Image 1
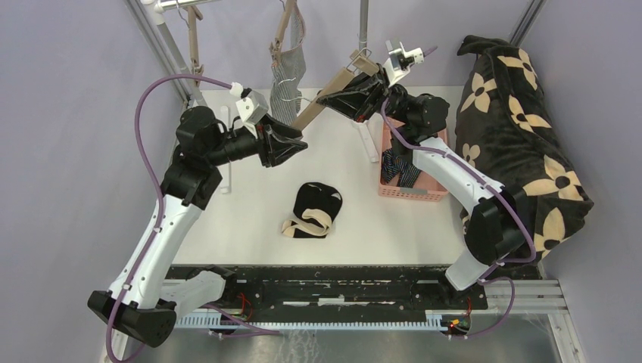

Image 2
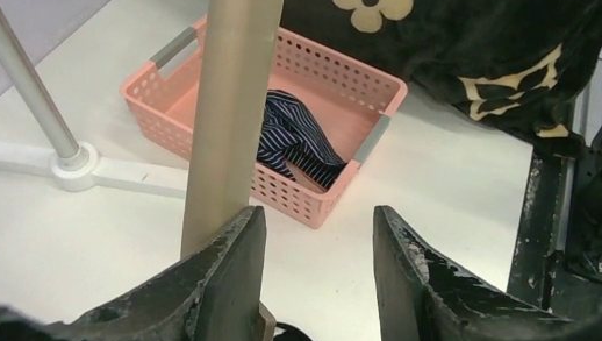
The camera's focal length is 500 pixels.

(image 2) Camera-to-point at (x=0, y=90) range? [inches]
27.4

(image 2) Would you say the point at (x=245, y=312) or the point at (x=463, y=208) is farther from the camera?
point at (x=463, y=208)

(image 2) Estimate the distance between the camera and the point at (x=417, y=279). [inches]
3.5

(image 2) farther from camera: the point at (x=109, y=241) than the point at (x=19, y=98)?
No

